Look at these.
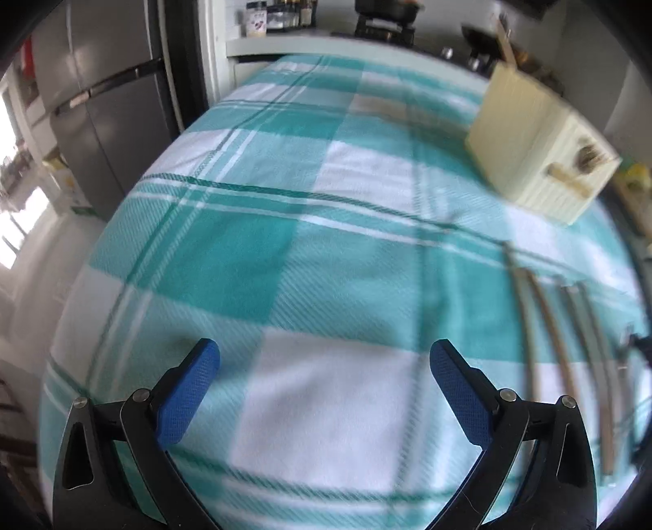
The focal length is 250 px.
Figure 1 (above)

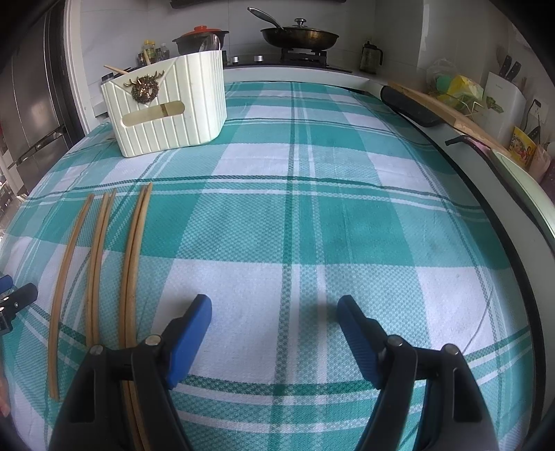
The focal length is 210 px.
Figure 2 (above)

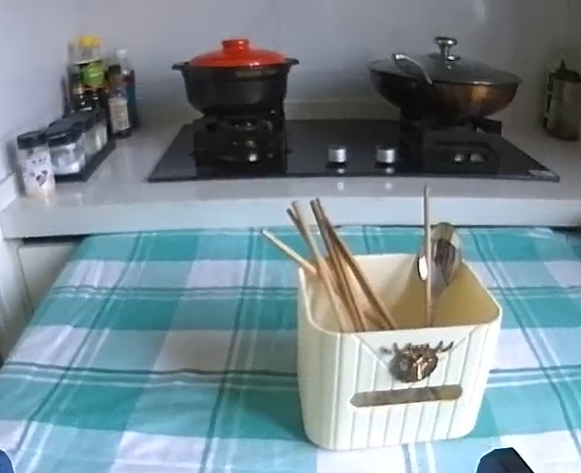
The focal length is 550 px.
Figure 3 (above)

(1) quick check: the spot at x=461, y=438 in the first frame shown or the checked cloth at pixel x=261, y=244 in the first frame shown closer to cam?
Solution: Of the spot at x=461, y=438 in the first frame shown and the checked cloth at pixel x=261, y=244 in the first frame shown, the lower depth value goes to the spot at x=461, y=438 in the first frame shown.
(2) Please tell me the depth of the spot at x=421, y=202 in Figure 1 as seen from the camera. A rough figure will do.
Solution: The spot at x=421, y=202 in Figure 1 sits 18 centimetres from the camera.
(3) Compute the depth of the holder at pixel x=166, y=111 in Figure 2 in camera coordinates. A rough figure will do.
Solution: The distance between the lens and the holder at pixel x=166, y=111 in Figure 2 is 20 centimetres.
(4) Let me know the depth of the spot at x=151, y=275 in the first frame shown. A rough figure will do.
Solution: The camera is separated from the spot at x=151, y=275 in the first frame shown by 13 centimetres.
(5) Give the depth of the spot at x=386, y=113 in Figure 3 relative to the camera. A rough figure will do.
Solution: The camera sees the spot at x=386, y=113 in Figure 3 at a depth of 138 centimetres.
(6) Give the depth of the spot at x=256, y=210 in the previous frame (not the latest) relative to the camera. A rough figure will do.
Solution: The camera is separated from the spot at x=256, y=210 in the previous frame (not the latest) by 17 centimetres.
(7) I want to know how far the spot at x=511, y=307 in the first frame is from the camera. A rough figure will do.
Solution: Looking through the camera, the spot at x=511, y=307 in the first frame is about 14 centimetres away.
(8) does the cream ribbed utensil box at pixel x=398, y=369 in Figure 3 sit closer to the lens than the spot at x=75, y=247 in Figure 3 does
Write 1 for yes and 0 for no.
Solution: 1
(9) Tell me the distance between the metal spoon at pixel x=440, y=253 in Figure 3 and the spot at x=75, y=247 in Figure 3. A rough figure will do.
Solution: The segment joining the metal spoon at pixel x=440, y=253 in Figure 3 and the spot at x=75, y=247 in Figure 3 has a length of 63 centimetres.
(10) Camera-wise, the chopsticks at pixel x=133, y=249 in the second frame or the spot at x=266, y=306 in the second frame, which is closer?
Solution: Of the chopsticks at pixel x=133, y=249 in the second frame and the spot at x=266, y=306 in the second frame, the one in front from the camera's view is the spot at x=266, y=306 in the second frame.
